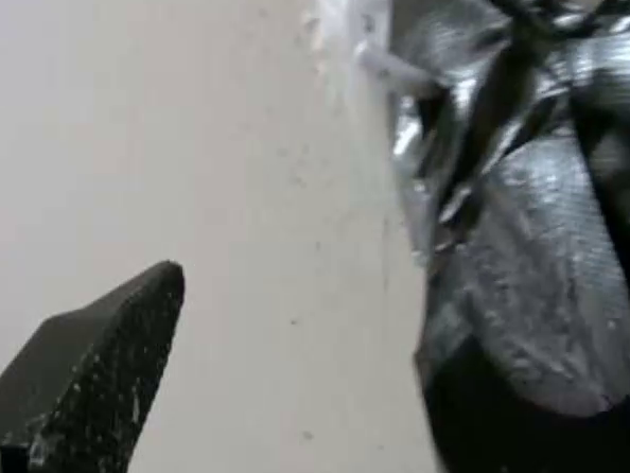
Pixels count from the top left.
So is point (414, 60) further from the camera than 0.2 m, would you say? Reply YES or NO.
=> NO
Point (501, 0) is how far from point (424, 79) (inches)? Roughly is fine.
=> approximately 1 in
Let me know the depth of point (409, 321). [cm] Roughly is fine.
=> approximately 21 cm
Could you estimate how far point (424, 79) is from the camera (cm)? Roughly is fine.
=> approximately 14 cm
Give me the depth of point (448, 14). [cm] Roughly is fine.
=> approximately 13 cm
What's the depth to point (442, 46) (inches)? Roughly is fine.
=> approximately 5 in
